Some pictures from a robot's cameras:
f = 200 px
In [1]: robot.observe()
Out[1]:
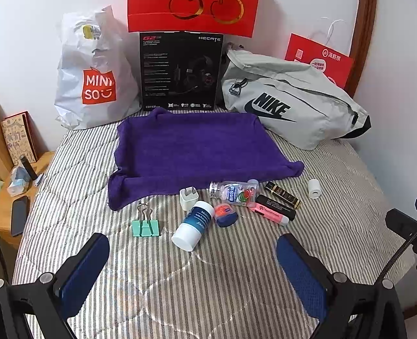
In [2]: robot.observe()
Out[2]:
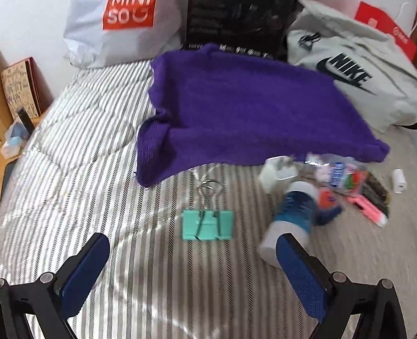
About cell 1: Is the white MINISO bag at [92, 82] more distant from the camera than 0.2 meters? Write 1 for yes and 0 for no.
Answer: 1
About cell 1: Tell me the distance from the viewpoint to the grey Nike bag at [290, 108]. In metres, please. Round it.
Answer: 0.46 meters
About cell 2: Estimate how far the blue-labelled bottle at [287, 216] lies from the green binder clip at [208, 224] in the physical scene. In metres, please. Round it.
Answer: 0.07 meters
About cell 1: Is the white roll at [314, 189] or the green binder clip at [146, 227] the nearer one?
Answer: the green binder clip
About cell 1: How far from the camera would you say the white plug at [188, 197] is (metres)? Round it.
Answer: 0.32 meters
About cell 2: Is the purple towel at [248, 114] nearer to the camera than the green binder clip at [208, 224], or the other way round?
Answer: the green binder clip
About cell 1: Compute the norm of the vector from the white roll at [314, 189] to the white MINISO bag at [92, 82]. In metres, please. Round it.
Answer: 0.54 meters
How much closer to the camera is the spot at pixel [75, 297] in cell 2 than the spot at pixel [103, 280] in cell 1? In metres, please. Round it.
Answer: 0.17 meters
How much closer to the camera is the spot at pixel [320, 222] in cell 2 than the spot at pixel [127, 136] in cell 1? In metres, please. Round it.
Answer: 0.24 meters
